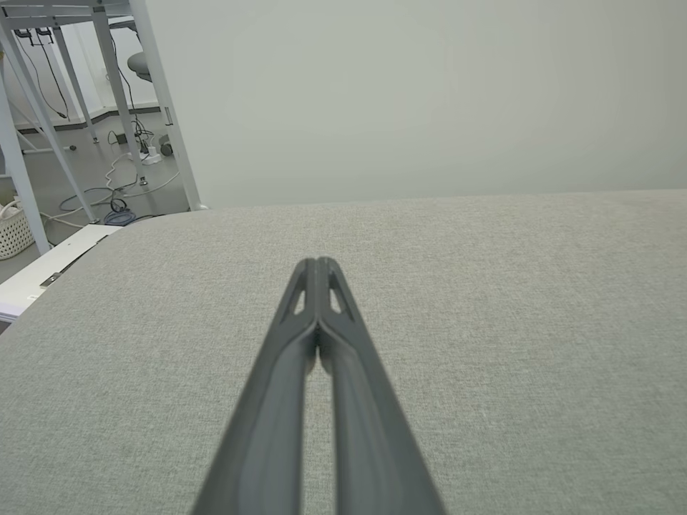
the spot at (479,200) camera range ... 48 centimeters.
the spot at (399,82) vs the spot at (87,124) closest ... The spot at (399,82).
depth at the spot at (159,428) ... 22 centimeters.
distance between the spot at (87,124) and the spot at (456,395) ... 293 centimeters.
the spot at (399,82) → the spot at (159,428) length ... 61 centimeters.
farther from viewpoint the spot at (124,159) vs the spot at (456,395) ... The spot at (124,159).
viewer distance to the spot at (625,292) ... 31 centimeters.
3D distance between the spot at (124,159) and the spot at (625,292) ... 230 centimeters.
